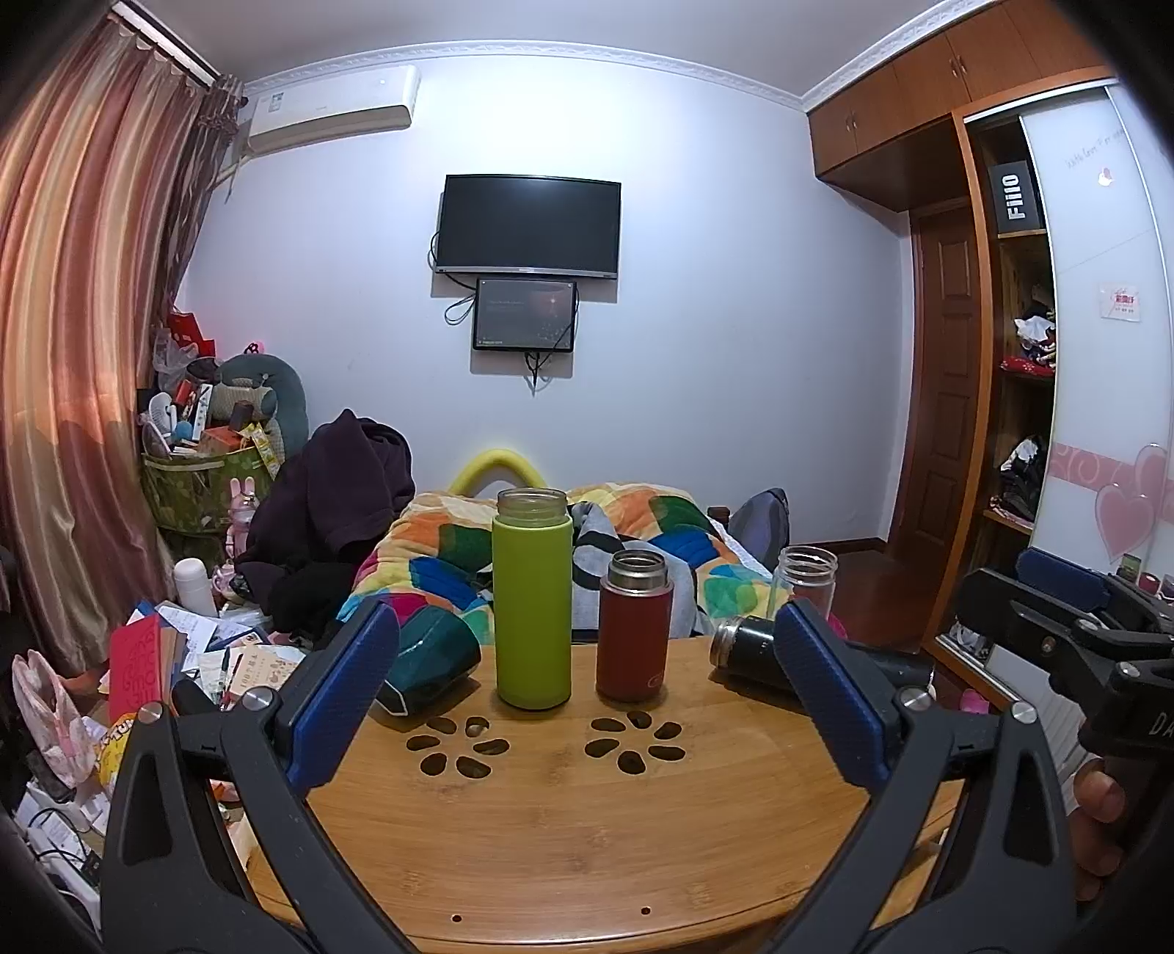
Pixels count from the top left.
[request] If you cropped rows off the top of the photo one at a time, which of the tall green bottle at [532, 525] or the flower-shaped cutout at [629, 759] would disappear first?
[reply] the tall green bottle
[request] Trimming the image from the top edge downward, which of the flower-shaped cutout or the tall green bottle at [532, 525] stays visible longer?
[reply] the flower-shaped cutout
